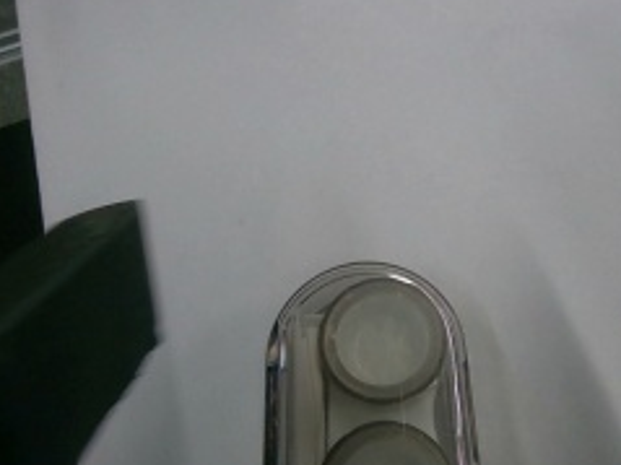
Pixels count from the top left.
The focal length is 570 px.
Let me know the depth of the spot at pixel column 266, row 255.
5.7 inches
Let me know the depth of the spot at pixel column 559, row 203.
5.4 inches
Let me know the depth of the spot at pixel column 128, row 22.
7.5 inches
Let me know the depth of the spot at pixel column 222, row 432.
5.1 inches
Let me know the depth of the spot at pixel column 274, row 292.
5.6 inches
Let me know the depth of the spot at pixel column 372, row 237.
5.6 inches
